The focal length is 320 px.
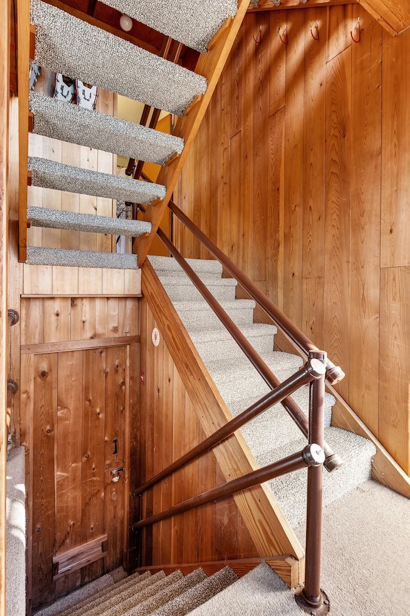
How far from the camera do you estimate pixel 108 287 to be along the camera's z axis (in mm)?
2422

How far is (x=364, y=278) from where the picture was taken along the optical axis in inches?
79.4

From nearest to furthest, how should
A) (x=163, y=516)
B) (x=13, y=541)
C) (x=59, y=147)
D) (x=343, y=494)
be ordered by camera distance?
(x=13, y=541)
(x=343, y=494)
(x=163, y=516)
(x=59, y=147)

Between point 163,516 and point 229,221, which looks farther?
point 229,221

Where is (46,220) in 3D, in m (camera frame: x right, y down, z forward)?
(-0.92, -0.51, 1.83)

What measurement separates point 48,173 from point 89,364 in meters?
1.52

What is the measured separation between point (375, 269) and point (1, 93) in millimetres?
1973

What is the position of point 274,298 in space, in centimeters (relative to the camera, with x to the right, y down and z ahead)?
(60, -9, 272)

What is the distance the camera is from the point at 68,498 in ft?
8.29

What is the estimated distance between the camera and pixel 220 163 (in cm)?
354

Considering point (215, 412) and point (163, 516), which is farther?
point (163, 516)

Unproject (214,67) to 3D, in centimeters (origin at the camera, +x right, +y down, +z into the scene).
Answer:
(4, -108, 143)

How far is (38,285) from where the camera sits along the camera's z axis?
2.17 m

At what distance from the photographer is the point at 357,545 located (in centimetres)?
139

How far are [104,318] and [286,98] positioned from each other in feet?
7.68

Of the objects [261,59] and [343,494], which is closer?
[343,494]

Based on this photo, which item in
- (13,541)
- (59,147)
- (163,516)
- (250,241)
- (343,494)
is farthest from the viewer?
(250,241)

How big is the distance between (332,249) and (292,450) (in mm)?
1353

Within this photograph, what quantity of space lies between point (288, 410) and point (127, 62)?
1.53 meters

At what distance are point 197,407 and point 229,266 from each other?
2.64ft

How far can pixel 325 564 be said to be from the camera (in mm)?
1289

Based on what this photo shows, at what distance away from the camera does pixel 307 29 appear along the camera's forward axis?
2.41 meters

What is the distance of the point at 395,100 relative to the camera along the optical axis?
1835mm
